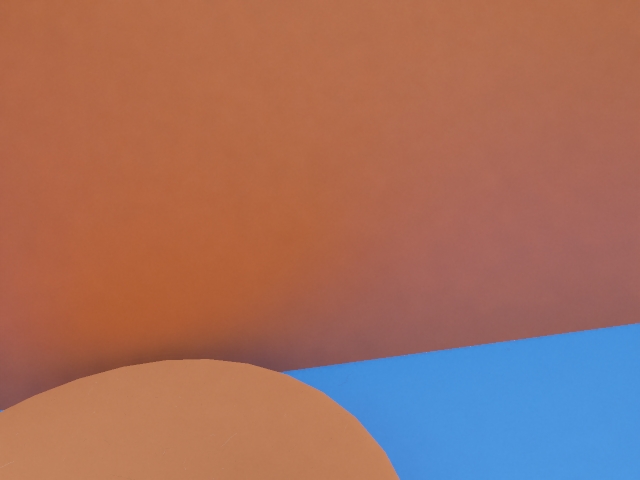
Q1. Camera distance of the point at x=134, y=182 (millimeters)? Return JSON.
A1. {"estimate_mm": 222}

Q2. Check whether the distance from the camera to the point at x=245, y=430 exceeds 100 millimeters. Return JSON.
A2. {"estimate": true}

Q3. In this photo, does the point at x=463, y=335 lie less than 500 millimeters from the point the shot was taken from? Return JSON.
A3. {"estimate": true}

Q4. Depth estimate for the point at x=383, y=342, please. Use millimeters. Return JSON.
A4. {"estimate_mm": 250}

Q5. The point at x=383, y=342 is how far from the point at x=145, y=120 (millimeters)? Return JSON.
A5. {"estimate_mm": 109}

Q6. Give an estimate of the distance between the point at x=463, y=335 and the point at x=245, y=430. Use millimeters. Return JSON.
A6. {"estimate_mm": 80}

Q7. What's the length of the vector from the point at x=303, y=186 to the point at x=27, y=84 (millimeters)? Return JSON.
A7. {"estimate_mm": 85}

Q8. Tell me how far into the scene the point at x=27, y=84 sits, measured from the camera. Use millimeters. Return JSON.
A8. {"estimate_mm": 206}

